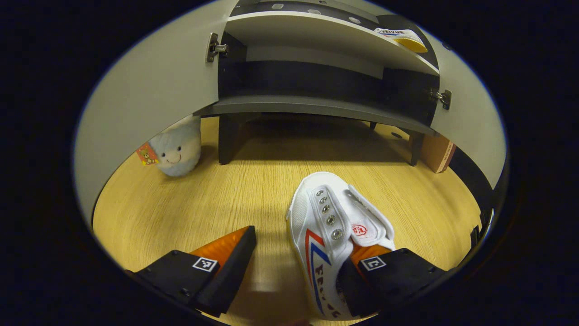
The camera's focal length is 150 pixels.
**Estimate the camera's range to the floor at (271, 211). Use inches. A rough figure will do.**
around 7 in

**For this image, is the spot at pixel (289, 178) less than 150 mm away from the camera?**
no

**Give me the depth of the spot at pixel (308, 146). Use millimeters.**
around 321 mm

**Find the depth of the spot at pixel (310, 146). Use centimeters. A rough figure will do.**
around 32 cm

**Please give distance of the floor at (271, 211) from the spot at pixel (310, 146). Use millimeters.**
around 195 mm

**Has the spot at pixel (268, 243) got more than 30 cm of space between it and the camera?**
no

